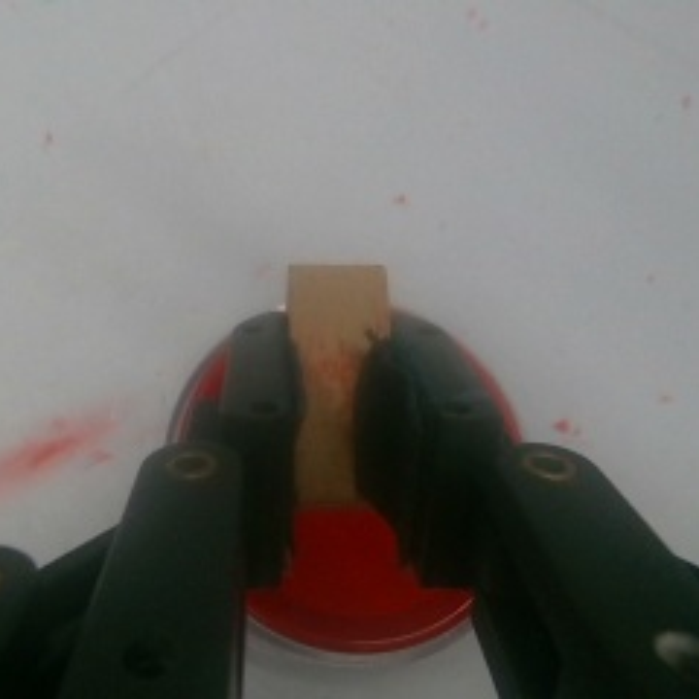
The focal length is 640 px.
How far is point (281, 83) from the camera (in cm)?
19.3
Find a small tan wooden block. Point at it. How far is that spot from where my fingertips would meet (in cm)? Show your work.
Where the fingertips would meet: pixel (331, 386), depth ≈ 11.2 cm
Small tan wooden block: pixel (336, 330), depth ≈ 10.5 cm
Forward = object depth − fingertip depth = 10.5 − 11.2 = -0.7 cm
Right of the fingertips ≈ 0.0 cm
Down from the fingertips ≈ -1.0 cm
Total distance = √(forward² + right² + down²) = √((-0.7)² + 0.0² + (-1.0)²) = 1.2 cm
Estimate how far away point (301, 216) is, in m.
0.175
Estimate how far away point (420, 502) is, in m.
0.082
